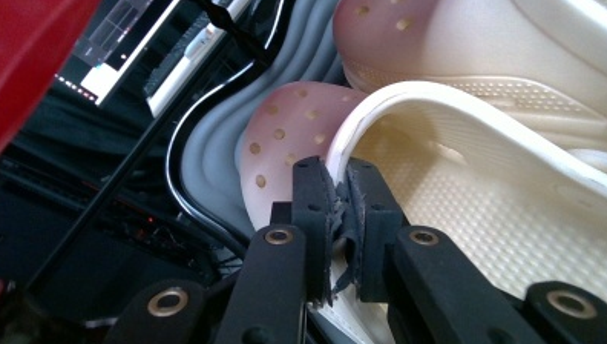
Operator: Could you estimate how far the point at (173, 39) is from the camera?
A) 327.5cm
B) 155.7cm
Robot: B)
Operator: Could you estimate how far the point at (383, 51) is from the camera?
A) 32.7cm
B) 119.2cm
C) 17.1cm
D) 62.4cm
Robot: C)
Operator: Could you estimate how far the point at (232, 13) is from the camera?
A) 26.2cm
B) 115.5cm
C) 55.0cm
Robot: B)
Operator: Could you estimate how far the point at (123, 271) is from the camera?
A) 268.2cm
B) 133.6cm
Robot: B)
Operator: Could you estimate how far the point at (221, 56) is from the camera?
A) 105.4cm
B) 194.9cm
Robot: A)
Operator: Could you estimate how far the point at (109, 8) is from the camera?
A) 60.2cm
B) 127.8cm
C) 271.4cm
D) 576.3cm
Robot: B)
